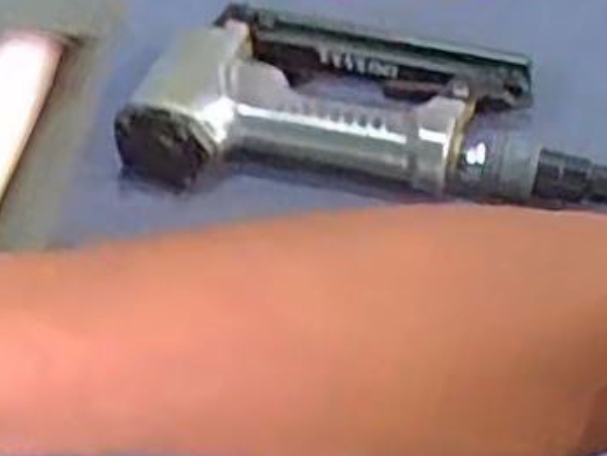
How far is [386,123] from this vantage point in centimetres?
57.0

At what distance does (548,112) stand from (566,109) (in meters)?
0.011

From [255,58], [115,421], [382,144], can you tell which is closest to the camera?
[115,421]

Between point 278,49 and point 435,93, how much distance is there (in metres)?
0.099

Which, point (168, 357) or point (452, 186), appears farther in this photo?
point (452, 186)

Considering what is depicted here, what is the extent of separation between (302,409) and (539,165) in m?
0.305

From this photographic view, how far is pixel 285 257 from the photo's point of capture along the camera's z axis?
0.935ft

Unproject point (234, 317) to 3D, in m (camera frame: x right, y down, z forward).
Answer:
(-0.017, 0.022, 0.272)

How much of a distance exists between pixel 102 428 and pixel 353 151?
329 millimetres

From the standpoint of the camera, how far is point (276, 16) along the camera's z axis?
639mm

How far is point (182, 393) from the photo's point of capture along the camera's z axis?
26.4cm

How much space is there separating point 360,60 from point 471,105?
7.5cm

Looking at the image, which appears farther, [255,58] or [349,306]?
[255,58]

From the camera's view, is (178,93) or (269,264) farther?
(178,93)

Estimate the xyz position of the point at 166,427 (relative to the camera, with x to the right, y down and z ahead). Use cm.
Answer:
(-3.3, 4.8, 26.7)

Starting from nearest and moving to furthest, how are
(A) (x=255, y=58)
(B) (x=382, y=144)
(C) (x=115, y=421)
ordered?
(C) (x=115, y=421)
(B) (x=382, y=144)
(A) (x=255, y=58)

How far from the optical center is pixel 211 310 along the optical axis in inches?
10.64

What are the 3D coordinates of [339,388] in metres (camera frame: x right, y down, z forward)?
(0.009, 0.040, 0.280)

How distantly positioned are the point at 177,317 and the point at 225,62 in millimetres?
347

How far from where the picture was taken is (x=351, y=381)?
0.279 meters

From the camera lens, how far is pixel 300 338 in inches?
10.80

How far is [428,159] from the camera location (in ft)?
1.838

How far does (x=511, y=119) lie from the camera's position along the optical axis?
59.5 centimetres
